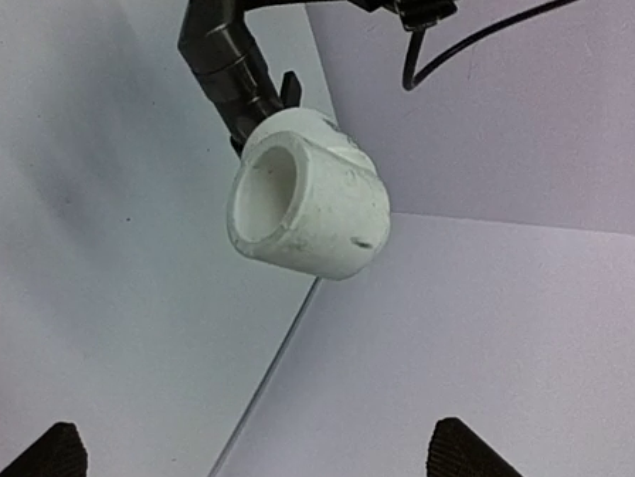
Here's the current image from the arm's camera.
which farther the surface at (508, 447) or the surface at (192, 145): The surface at (508, 447)
farther of the surface at (624, 361) and the surface at (213, 44): The surface at (624, 361)
real distance the surface at (112, 34) to the surface at (471, 24): 21 in
measured distance the surface at (508, 447) to the surface at (192, 145): 24 in
closer one (the surface at (91, 210), the surface at (471, 24)): The surface at (91, 210)
